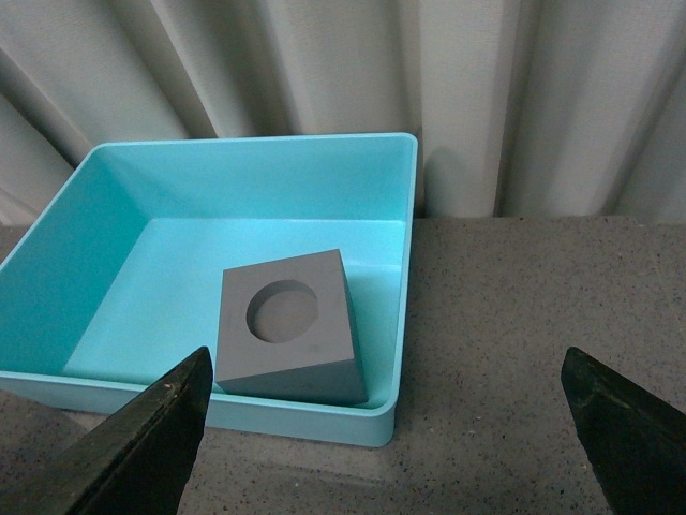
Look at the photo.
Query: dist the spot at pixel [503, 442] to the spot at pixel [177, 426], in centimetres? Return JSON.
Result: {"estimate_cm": 27.3}
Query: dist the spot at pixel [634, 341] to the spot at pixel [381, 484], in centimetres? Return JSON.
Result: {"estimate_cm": 22.0}
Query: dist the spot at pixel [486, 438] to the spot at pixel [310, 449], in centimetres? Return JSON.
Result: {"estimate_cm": 12.6}
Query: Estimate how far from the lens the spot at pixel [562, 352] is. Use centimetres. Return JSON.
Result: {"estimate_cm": 32.7}
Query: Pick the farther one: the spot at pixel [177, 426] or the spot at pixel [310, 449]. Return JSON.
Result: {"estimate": "spot at pixel [310, 449]"}
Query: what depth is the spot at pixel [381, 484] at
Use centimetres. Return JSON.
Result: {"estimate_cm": 29.0}
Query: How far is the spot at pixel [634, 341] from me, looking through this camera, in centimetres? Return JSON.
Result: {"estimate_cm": 32.4}
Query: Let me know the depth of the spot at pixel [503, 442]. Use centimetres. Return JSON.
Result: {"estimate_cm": 29.4}
